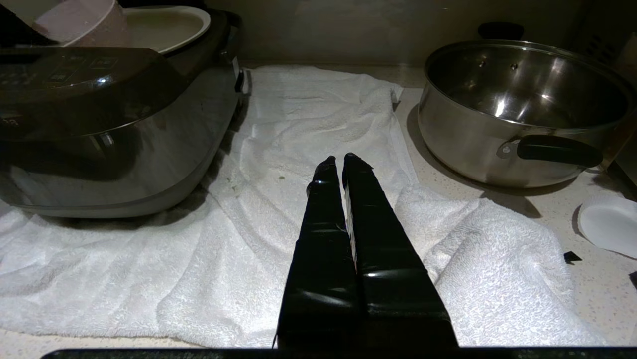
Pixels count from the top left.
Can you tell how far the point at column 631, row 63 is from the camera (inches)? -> about 17.1 inches
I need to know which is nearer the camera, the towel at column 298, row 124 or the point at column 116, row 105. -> the point at column 116, row 105
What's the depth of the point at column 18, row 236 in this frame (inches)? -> about 15.2 inches
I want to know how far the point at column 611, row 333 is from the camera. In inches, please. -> about 11.9 inches
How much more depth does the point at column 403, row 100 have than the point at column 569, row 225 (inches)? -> about 6.8 inches
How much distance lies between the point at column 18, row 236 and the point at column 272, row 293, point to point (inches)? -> about 12.9 inches
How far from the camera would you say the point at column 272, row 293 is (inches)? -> about 12.7 inches
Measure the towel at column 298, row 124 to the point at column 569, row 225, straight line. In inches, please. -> about 15.6 inches
